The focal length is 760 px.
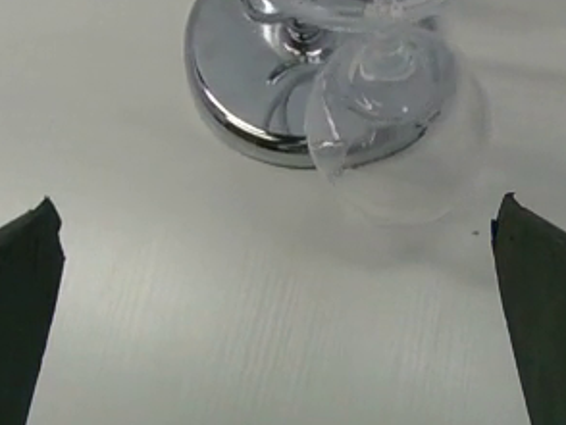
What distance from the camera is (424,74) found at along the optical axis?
0.277m

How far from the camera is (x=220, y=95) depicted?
16.75 inches

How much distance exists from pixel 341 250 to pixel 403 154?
0.209 feet

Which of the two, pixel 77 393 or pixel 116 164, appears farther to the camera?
pixel 116 164

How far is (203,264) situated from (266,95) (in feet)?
0.326

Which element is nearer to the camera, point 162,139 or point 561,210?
point 561,210

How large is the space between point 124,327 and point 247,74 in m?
0.154

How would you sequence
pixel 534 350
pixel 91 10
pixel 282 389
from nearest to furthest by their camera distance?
pixel 534 350 < pixel 282 389 < pixel 91 10

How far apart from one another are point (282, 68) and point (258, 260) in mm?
108

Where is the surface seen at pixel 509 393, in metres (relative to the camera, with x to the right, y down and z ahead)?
(0.112, 0.089, 0.381)

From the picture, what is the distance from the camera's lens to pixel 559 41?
0.425 metres

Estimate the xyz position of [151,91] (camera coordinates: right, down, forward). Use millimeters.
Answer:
(-79, -73, 450)

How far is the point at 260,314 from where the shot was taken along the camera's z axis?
40.7 cm

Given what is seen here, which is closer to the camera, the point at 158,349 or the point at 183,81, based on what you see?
the point at 158,349

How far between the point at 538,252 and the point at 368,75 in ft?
0.535

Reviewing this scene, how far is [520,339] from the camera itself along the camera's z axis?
0.441 feet

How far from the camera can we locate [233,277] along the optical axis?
16.29 inches

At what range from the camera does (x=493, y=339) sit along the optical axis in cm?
38.8

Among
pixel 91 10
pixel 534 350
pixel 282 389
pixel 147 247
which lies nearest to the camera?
pixel 534 350

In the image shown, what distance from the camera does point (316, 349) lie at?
0.399 m

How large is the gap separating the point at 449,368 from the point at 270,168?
14.3 cm

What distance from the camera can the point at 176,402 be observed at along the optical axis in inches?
15.80

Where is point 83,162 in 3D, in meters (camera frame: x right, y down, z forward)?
(-0.116, -0.030, 0.443)
